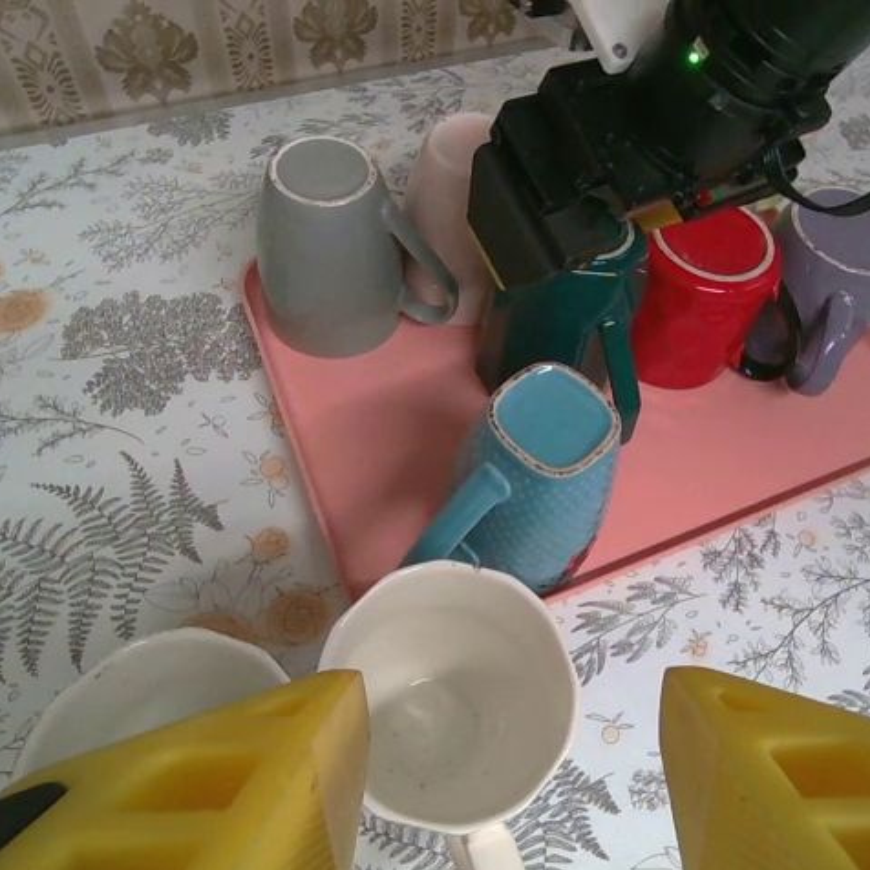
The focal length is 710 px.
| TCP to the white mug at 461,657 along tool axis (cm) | 13.5 |
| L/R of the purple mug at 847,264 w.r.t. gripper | right |
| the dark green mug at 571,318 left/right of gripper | right |
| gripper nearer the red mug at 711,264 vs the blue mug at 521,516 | blue mug |
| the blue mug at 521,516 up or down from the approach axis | down |
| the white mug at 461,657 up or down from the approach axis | down |
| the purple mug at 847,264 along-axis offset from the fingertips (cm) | 32.0 |
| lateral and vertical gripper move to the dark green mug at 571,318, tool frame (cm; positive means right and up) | (3.0, -2.4) |
